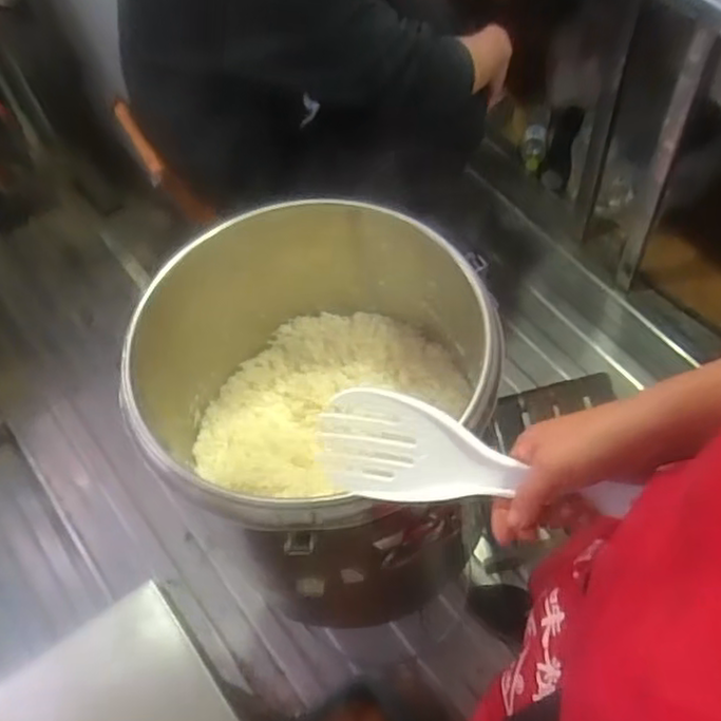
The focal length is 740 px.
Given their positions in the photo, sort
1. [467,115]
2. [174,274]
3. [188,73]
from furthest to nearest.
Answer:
[467,115]
[188,73]
[174,274]

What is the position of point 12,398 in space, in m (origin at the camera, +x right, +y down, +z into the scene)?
(-0.776, 0.089, 1.686)

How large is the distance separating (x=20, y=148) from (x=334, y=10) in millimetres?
1296

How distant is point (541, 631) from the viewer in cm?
50.6

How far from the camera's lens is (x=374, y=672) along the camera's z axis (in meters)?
1.304

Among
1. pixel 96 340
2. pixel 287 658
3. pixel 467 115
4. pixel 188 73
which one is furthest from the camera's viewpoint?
pixel 96 340

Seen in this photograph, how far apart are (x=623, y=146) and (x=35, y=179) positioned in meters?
1.528

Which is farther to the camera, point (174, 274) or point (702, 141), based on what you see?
point (702, 141)

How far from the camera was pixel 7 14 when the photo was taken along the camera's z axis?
1.769 m

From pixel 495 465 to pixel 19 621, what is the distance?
1.445 m

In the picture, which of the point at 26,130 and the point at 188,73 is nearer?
the point at 188,73

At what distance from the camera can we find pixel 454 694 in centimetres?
129.8

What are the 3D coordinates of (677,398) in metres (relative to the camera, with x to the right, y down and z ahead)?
(0.209, 0.025, 0.477)

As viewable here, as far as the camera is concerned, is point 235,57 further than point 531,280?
No

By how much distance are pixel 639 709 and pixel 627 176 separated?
1697mm

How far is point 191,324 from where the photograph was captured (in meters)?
0.878

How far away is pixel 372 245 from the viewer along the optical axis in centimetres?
87.4

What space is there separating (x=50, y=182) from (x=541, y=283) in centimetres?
135.9

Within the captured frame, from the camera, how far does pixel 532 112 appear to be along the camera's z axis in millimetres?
2088

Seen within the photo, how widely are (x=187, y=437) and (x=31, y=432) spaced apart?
3.077 feet

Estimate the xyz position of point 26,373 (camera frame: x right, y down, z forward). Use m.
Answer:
(-0.747, 0.033, 1.698)

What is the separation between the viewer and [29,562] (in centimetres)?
162.0

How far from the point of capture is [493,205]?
1.806 metres
